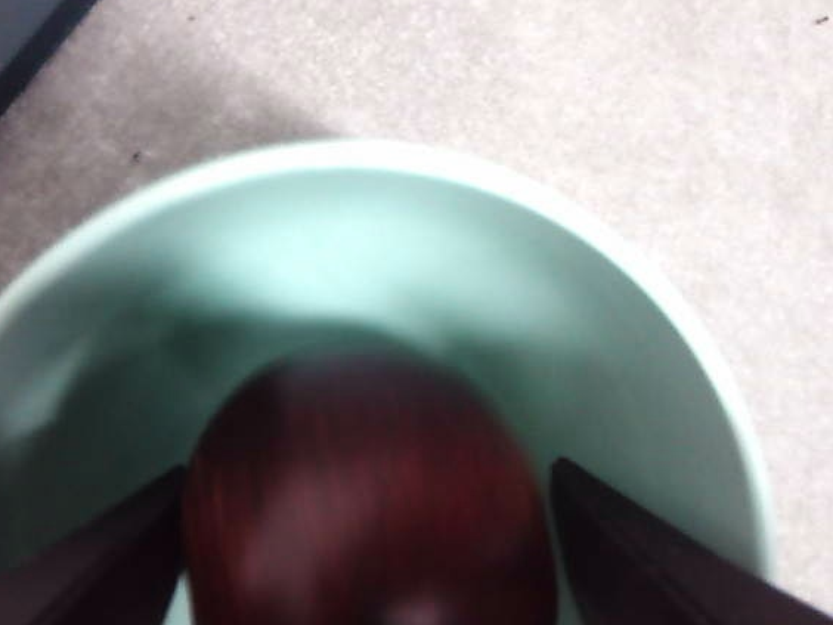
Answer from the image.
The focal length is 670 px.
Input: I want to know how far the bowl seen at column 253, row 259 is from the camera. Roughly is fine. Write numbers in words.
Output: thirteen centimetres
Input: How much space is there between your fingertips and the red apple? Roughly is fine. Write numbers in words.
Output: four centimetres
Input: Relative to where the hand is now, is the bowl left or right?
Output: left
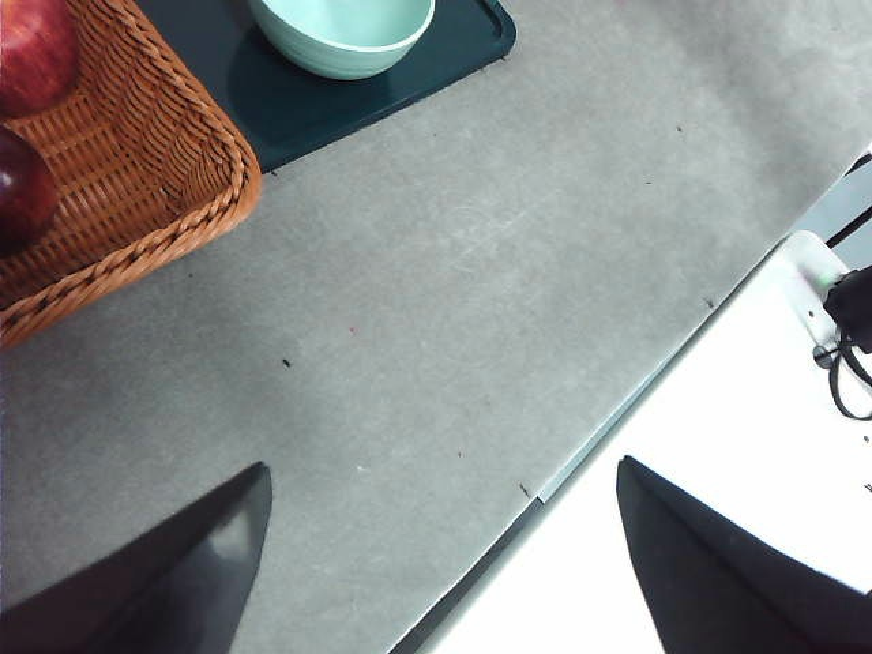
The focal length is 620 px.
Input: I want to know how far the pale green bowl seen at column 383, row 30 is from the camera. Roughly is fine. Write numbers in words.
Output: forty-three centimetres
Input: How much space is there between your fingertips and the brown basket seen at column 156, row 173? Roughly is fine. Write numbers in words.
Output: thirty centimetres
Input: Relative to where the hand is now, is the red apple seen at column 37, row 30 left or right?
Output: left
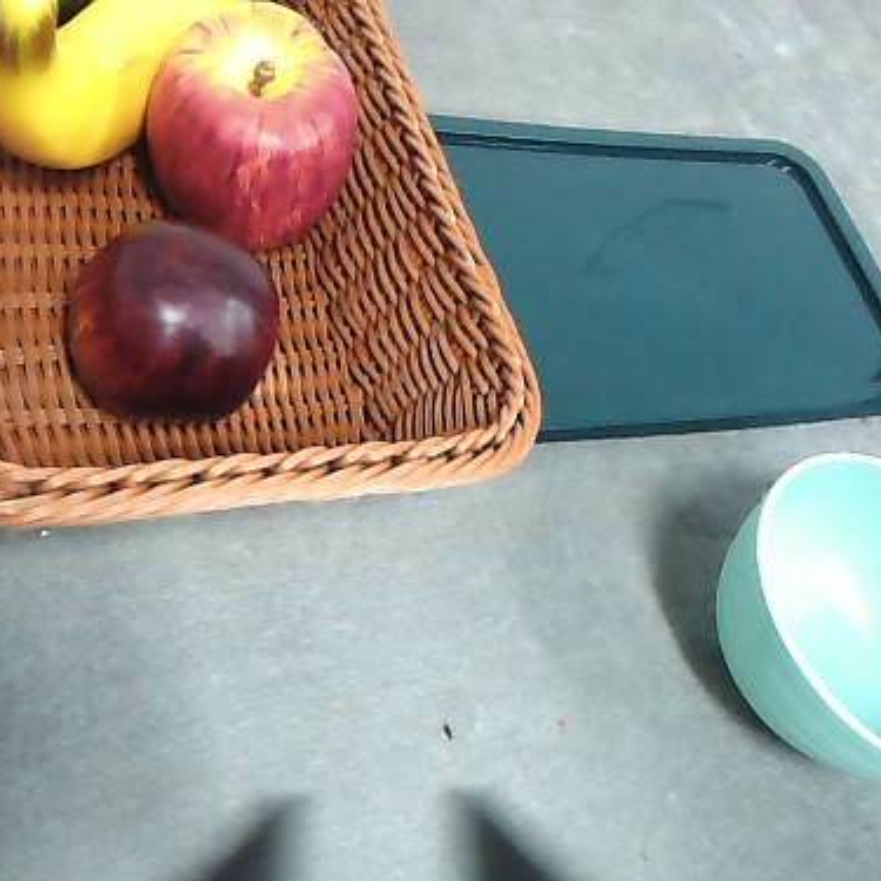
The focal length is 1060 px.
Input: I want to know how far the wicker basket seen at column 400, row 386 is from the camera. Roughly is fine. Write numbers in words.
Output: thirty-seven centimetres
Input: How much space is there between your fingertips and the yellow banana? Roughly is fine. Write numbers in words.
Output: twenty-eight centimetres
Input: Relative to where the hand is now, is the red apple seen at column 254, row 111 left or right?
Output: left
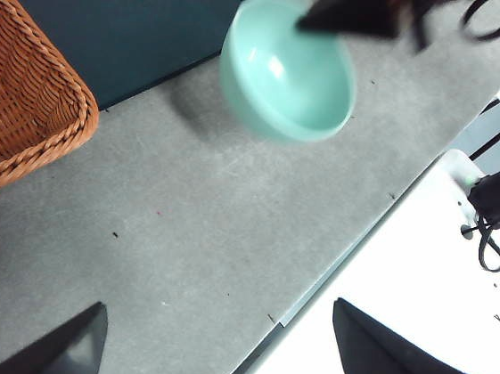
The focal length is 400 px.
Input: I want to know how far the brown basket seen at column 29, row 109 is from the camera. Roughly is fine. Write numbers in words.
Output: thirty-four centimetres
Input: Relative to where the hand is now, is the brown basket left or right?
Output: left
